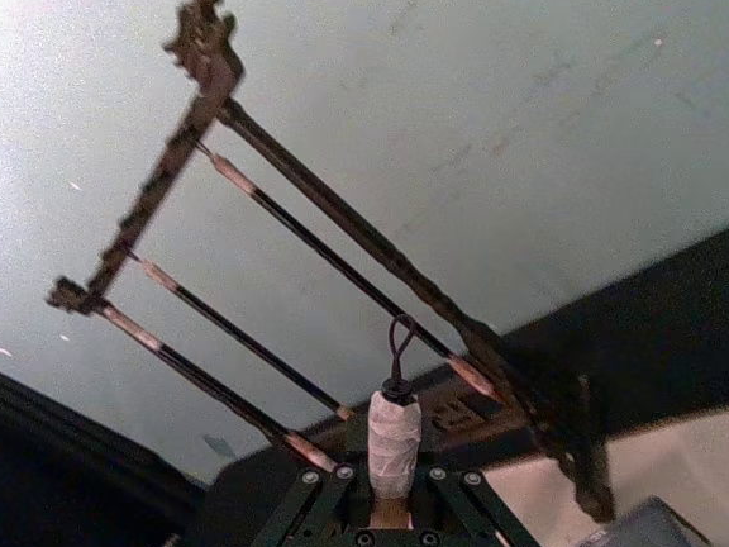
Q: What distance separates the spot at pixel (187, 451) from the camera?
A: About 38.2 inches.
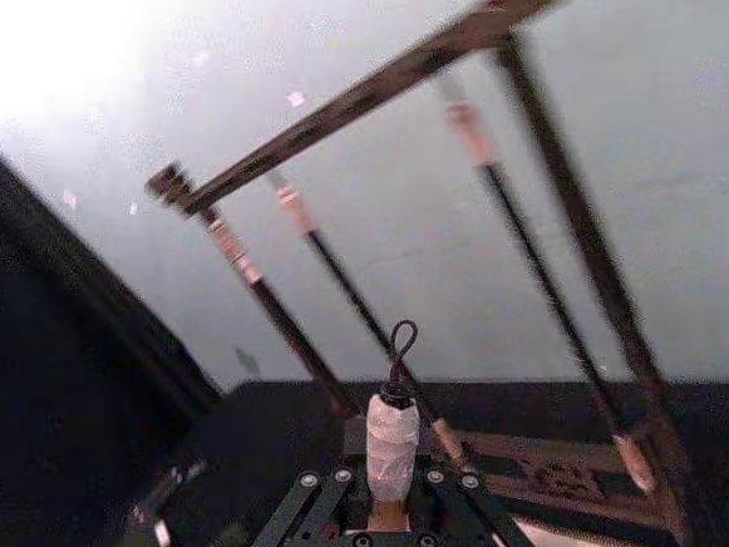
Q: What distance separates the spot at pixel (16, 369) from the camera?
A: About 33.1 inches.
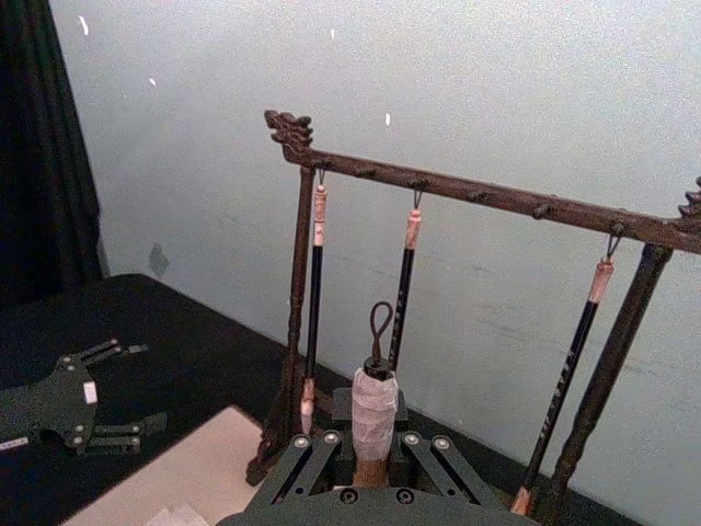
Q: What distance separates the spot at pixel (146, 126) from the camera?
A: About 28.1 inches.
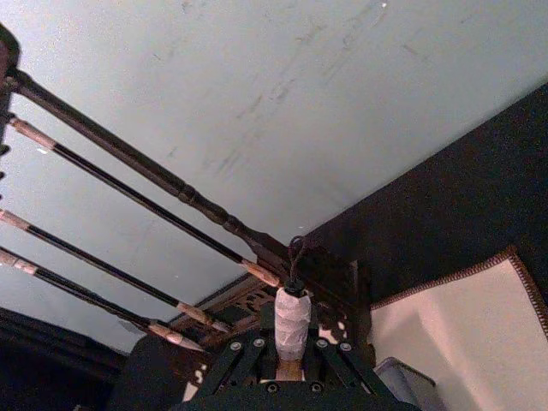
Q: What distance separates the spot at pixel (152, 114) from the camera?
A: About 15.5 inches.
